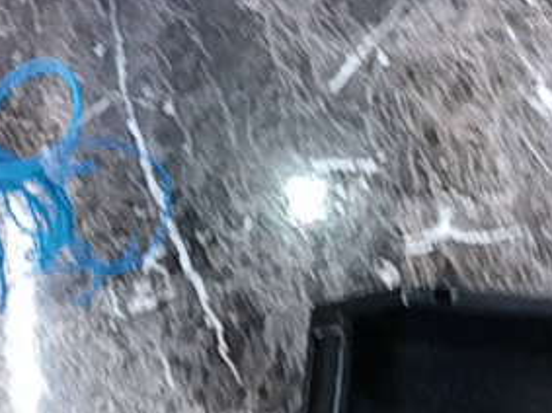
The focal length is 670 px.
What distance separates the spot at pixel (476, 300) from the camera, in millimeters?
Seen from the camera, the spot at pixel (476, 300) lies at a depth of 273 mm.
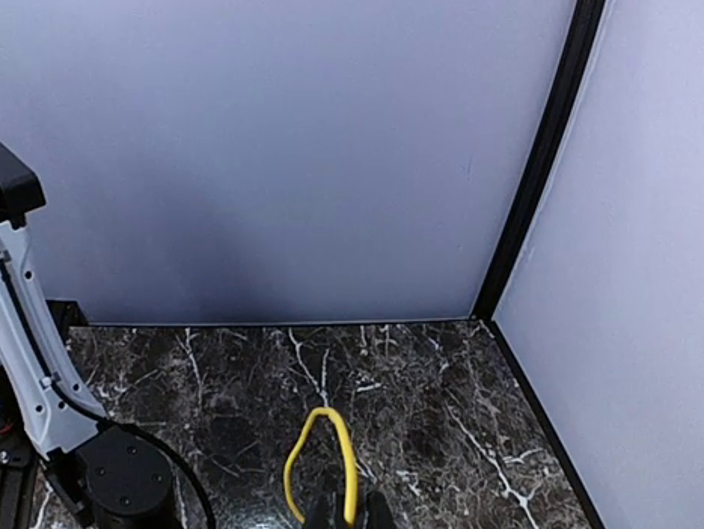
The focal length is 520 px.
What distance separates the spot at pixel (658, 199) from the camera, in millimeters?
Seen from the camera, the spot at pixel (658, 199) lies at a depth of 552 mm.
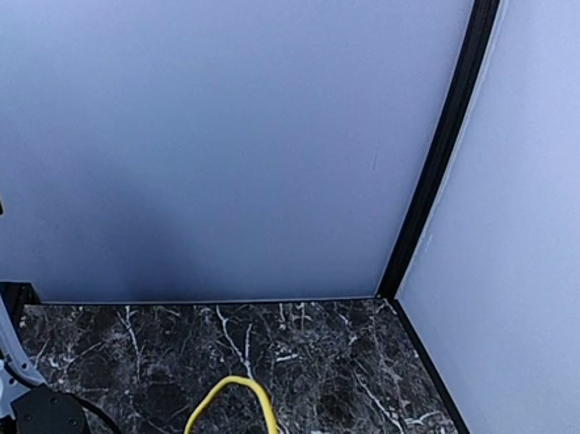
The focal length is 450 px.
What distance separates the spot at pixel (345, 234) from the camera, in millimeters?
Seen from the camera, the spot at pixel (345, 234) lies at a depth of 850 mm.
